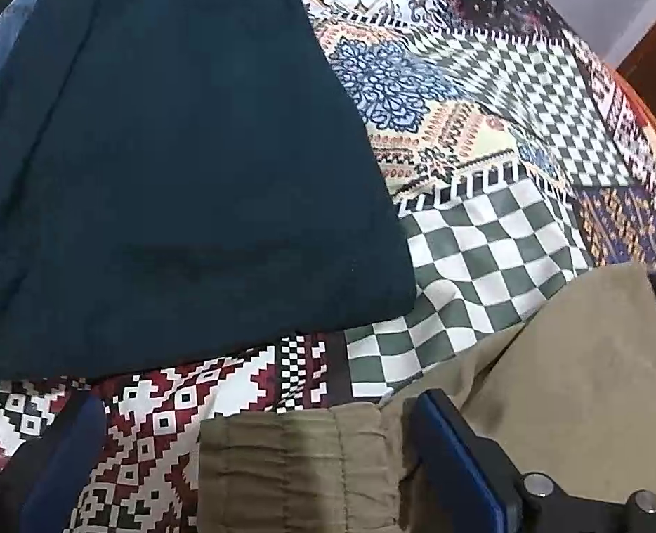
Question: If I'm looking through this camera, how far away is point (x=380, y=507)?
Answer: 3.9 in, roughly.

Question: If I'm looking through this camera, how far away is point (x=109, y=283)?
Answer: 6.4 in, roughly.

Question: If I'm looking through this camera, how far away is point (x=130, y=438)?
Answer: 6.1 in, roughly.

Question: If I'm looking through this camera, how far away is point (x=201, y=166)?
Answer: 7.6 in, roughly.

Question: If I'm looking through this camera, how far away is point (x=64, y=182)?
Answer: 6.3 in, roughly.

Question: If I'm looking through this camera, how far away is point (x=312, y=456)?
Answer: 4.1 in, roughly.

